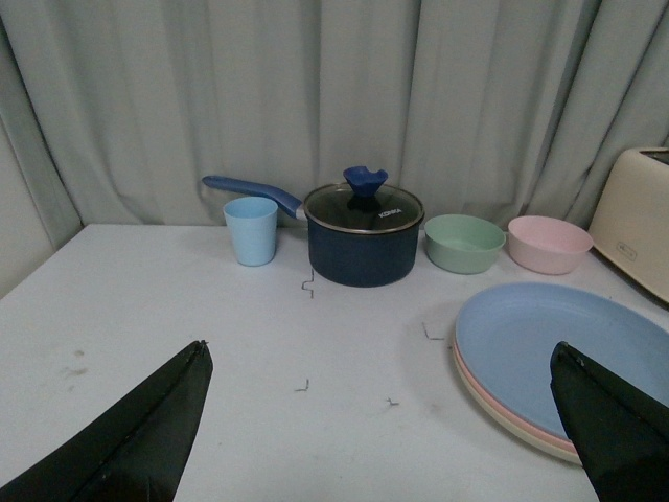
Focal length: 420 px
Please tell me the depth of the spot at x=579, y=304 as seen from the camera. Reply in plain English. The depth is 49.3 cm.
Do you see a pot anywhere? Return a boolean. true
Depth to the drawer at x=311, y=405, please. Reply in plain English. I can't spot any drawer.
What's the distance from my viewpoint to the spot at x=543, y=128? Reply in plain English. 60.1 cm, roughly.
